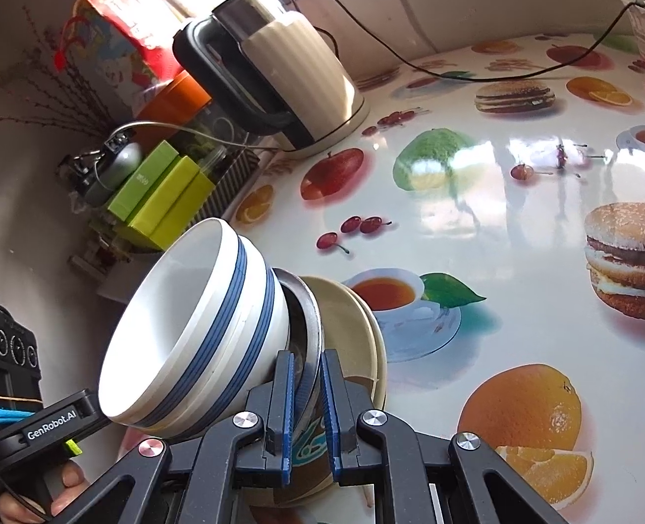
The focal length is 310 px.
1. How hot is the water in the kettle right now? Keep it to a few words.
Can't tell from the photo
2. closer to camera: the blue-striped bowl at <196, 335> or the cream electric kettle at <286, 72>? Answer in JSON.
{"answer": "blue-striped bowl"}
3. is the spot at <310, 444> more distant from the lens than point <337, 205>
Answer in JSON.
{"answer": false}
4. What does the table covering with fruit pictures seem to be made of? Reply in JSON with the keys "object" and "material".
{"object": "table covering", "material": "glossy plastic or vinyl"}
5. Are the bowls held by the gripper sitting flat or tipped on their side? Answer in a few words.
Tipped on their side
